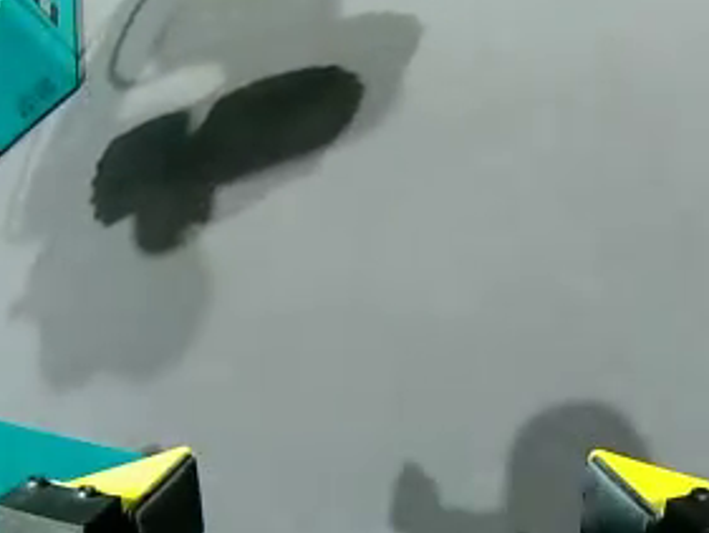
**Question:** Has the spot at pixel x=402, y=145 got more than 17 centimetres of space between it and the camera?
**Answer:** yes

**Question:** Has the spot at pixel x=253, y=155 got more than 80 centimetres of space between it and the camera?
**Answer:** no

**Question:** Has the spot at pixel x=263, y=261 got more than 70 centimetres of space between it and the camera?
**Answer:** no

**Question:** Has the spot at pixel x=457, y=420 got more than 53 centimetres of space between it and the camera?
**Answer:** no

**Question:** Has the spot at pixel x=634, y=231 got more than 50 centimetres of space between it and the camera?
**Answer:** no

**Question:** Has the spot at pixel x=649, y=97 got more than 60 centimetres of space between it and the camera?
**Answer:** no

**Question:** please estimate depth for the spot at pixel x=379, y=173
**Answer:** 34.2 centimetres

